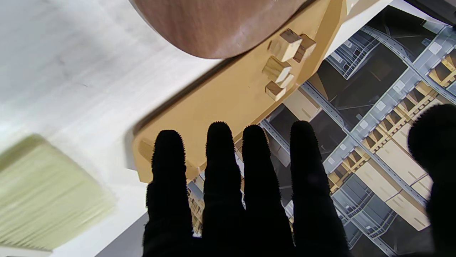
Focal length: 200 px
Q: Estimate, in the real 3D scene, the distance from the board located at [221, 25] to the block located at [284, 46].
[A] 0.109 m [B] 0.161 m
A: A
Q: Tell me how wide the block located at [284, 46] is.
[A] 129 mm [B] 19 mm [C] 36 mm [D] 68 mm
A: C
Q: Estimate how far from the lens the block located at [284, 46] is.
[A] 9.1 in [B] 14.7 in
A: A
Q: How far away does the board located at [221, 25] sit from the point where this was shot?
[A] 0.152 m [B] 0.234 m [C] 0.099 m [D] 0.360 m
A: A
